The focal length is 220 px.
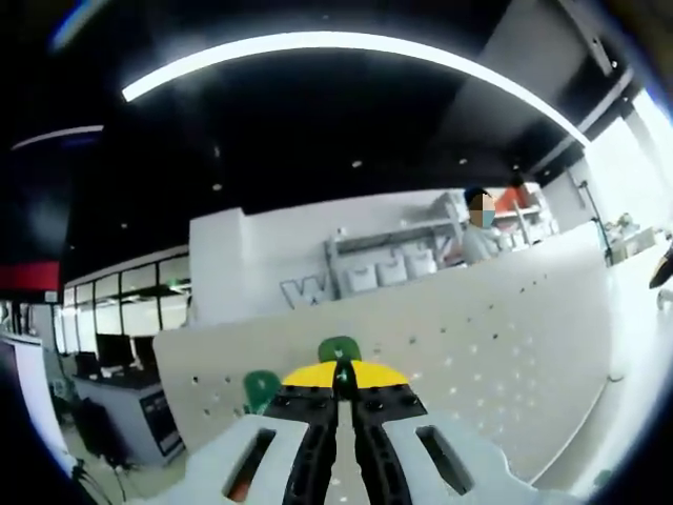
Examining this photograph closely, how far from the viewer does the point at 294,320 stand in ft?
0.441

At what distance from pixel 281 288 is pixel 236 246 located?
0.717 metres

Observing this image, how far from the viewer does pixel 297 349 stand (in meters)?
0.129

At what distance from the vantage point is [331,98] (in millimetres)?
1535

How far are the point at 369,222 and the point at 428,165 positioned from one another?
109.2 centimetres

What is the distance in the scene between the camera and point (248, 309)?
7.193ft

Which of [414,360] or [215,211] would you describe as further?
[215,211]

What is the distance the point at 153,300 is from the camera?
263.4 centimetres

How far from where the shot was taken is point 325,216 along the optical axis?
278.6 centimetres

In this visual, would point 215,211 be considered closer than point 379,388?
No

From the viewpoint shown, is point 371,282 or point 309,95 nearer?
point 309,95

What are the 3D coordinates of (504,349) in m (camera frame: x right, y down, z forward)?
(0.141, 0.079, 0.141)

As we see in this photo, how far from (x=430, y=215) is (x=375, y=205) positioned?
0.784m

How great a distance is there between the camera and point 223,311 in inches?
83.79

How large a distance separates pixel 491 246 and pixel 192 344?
1.657m

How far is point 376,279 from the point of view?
208.0 centimetres

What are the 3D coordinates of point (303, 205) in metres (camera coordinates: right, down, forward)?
(-0.469, -0.662, 2.785)

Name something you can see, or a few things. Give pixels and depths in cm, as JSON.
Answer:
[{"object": "mounting plate", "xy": [484, 348], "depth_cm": 14.0}, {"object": "person", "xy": [481, 226], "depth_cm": 134.5}]
